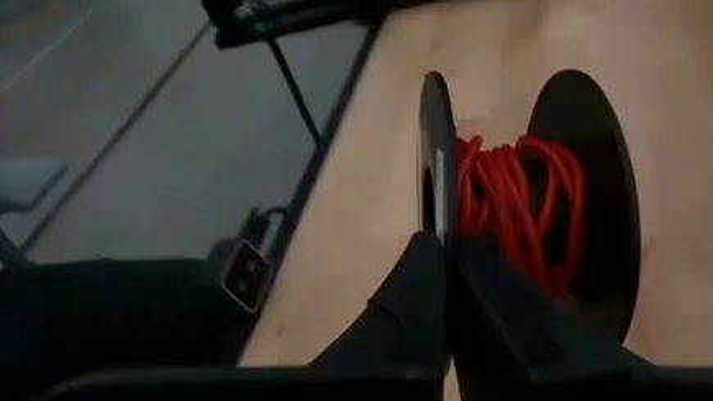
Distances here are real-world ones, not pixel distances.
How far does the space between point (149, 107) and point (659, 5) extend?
8.544 feet

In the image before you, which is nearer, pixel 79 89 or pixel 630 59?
pixel 630 59

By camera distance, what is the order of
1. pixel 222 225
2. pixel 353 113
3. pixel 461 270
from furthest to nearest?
pixel 222 225 → pixel 353 113 → pixel 461 270

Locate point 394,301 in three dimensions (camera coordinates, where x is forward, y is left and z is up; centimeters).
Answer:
(7.5, -0.5, -1.4)

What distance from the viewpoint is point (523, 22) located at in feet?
1.79

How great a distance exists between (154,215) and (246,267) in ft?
5.77

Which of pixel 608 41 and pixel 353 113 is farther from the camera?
pixel 353 113

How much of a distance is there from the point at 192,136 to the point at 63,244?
2.110 ft

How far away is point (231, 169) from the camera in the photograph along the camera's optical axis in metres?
2.05

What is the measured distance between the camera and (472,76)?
1.696 ft

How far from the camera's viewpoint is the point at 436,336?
66 millimetres

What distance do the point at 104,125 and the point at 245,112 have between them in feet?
3.05

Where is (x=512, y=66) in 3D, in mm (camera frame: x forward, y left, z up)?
(503, -153, 131)

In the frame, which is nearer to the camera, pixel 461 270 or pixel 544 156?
pixel 461 270

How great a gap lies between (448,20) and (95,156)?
235.4cm

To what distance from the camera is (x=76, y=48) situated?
3848mm

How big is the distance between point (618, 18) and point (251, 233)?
395 millimetres

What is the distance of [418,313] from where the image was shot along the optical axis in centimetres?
7.1

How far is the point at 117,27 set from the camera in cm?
382.0

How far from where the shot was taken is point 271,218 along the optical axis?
1.550 feet

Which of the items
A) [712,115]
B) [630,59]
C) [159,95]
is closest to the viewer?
[712,115]

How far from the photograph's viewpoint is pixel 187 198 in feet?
6.66

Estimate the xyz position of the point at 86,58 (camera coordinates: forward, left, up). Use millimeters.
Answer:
(3600, 1783, 947)
